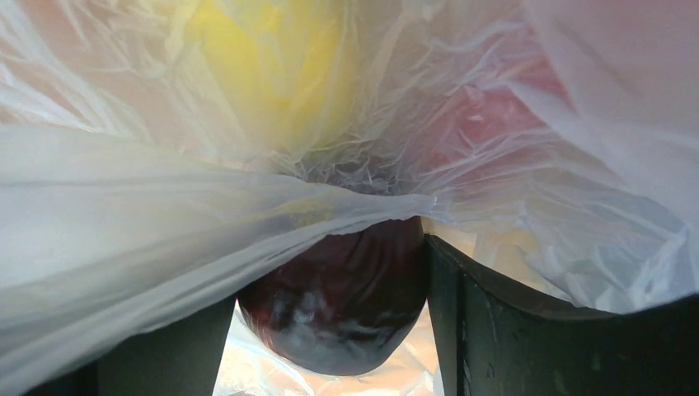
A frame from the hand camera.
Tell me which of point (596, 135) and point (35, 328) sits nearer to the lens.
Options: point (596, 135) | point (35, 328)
point (35, 328)
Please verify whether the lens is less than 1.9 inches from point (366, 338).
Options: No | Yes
No
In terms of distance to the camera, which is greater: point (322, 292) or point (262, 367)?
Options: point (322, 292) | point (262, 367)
point (262, 367)
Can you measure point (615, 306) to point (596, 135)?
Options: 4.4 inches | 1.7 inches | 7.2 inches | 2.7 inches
2.7 inches
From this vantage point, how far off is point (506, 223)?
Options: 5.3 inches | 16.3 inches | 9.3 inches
5.3 inches
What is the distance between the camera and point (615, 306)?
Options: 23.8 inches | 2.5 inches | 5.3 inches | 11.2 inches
5.3 inches
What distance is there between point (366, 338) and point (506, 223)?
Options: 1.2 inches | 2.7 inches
2.7 inches
